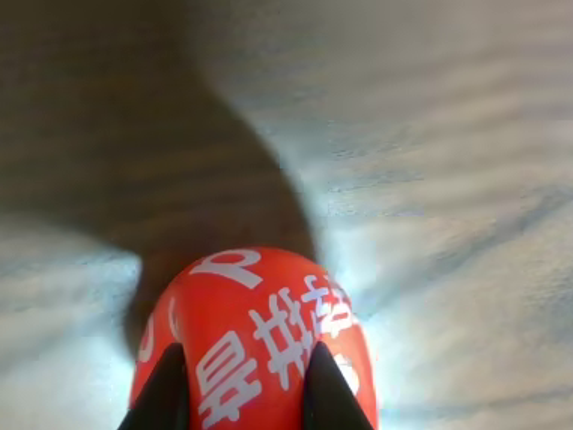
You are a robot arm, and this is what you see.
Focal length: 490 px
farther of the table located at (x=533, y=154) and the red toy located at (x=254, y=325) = The table
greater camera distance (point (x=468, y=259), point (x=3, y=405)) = Point (x=468, y=259)
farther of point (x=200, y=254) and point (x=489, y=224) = Point (x=489, y=224)
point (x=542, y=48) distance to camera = 12.2 centimeters
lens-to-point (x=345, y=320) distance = 10.3 centimeters
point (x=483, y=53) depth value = 11.8 centimeters
